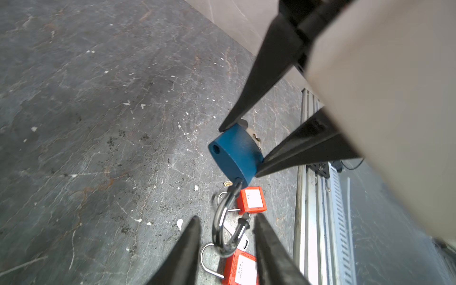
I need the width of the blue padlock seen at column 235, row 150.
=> About 33mm, judging by the image.
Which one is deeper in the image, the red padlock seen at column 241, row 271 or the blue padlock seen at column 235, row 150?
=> The red padlock is further.
